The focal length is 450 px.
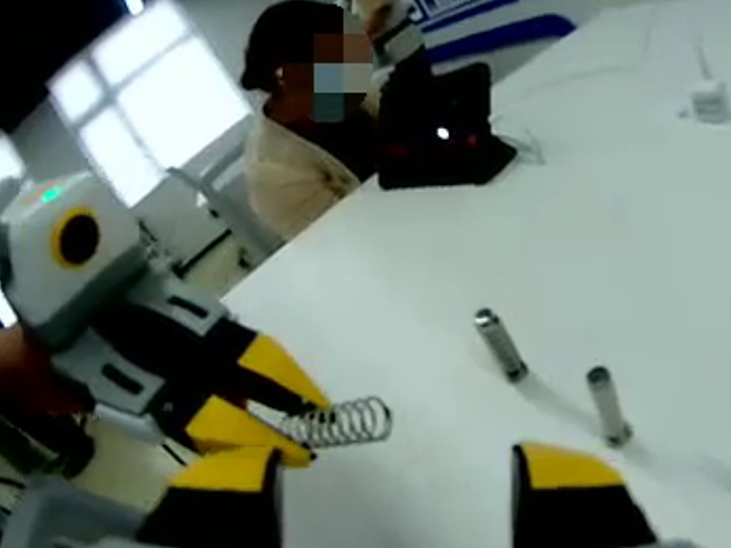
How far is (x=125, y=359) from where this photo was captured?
17.7 cm

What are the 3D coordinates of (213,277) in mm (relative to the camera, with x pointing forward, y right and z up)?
(3677, -1314, -40)

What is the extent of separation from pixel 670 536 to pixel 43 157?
5.039 m

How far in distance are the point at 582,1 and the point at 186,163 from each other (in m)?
3.746

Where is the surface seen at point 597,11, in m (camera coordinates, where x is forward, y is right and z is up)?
(1.921, 1.293, 1.472)

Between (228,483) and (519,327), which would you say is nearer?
(228,483)

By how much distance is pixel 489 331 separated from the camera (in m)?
0.245

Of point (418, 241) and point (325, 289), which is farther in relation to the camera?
point (325, 289)

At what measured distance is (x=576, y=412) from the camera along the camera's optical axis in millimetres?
222

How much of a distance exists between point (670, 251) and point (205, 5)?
4715 mm

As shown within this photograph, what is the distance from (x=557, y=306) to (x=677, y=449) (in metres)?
0.144

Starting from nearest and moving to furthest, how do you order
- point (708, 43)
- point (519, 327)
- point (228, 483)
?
point (228, 483) < point (519, 327) < point (708, 43)

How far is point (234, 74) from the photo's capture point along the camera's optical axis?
3.992 m

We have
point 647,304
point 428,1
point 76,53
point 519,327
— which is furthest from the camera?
point 76,53

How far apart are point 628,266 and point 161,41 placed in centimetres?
465.0

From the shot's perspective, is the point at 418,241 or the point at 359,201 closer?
the point at 418,241

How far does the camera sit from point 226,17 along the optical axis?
3.772 m

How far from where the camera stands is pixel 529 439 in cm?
22.8

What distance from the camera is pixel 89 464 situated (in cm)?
247.4

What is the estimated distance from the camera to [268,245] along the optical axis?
1.212 meters

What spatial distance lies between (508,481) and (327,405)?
12.1 centimetres

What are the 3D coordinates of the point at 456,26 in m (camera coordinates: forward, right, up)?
(3.052, 0.694, 1.954)

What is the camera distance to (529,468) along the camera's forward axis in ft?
0.303
